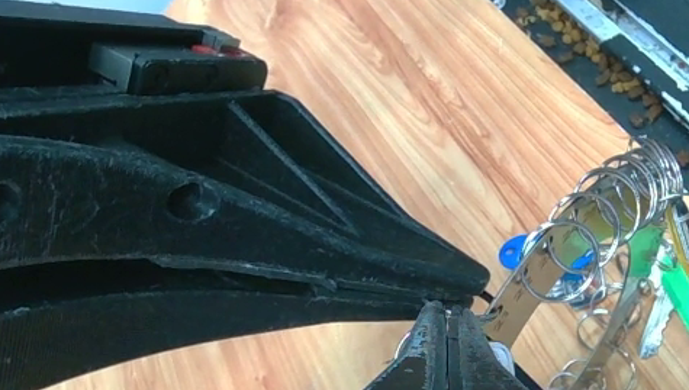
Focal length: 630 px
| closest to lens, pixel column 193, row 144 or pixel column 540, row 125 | pixel column 193, row 144 |
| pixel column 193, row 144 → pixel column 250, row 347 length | 29.2cm |
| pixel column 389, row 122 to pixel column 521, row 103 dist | 9.3cm |
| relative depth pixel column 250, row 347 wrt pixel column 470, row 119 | 6.7cm |
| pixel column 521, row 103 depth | 33.7cm |
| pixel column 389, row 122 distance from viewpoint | 40.1cm |
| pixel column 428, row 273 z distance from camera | 15.3cm |
